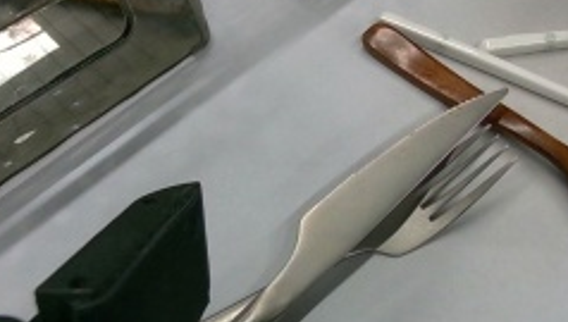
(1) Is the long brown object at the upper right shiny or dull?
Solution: Shiny
(2) Less than 500 mm from the camera: is that where the spot at pixel 457,244 is?
Solution: yes
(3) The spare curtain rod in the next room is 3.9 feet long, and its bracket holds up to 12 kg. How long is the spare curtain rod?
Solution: The spare curtain rod is 3.9 feet long.
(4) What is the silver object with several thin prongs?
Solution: A fork
(5) Has the spot at pixel 142,46 got more than 100 mm of space between it and the camera?
Solution: yes
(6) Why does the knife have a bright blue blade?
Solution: It doesn't; the blade is silver.
